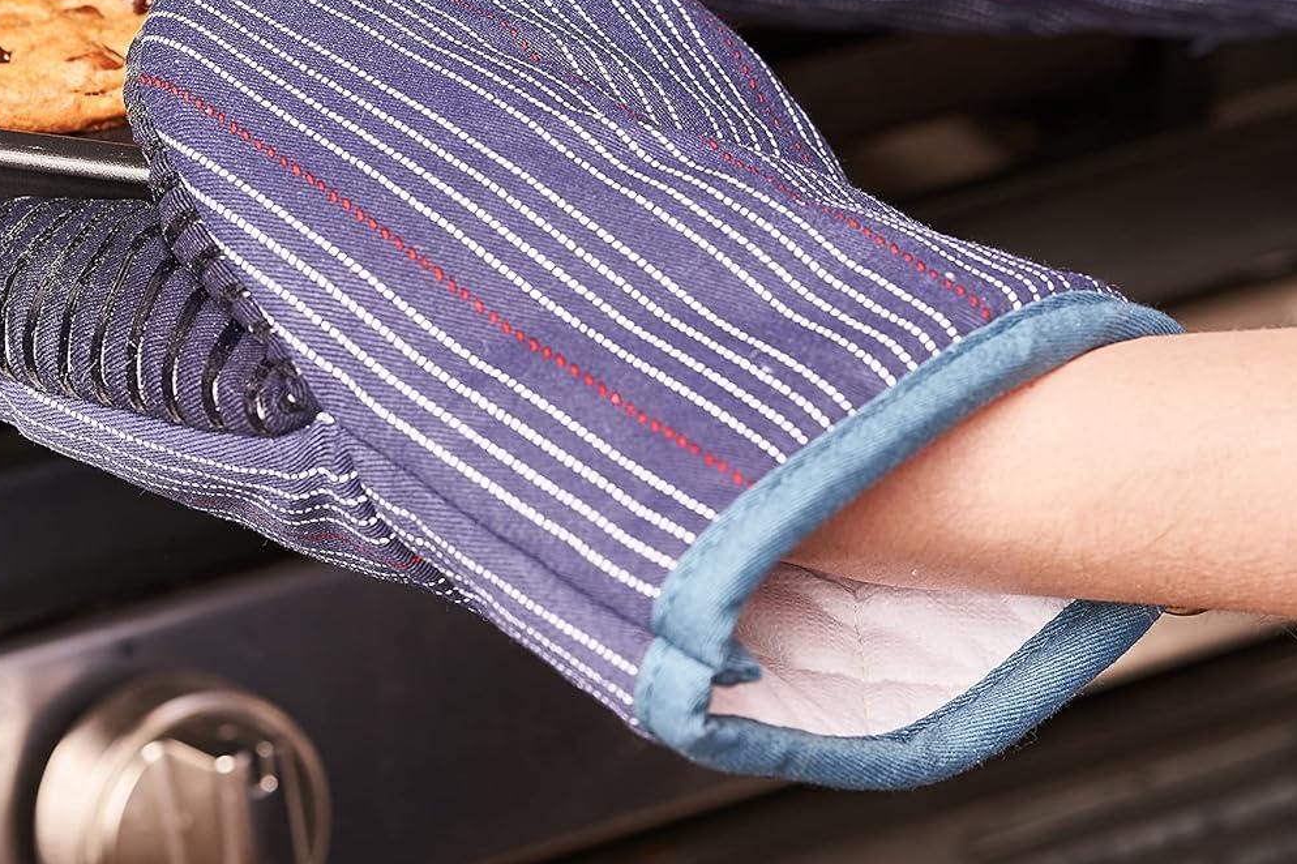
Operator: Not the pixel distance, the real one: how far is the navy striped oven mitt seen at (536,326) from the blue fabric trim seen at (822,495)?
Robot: The actual distance between the navy striped oven mitt seen at (536,326) and the blue fabric trim seen at (822,495) is close to 6.8 centimetres.
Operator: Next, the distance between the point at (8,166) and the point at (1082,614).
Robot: A straight line from the point at (8,166) to the point at (1082,614) would be 24.0 centimetres long.
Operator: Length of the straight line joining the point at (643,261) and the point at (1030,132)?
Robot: Between the point at (643,261) and the point at (1030,132), the distance is 31.4 centimetres.
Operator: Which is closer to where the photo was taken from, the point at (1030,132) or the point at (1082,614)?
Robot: Out of the point at (1030,132) and the point at (1082,614), closest to the camera is the point at (1082,614).
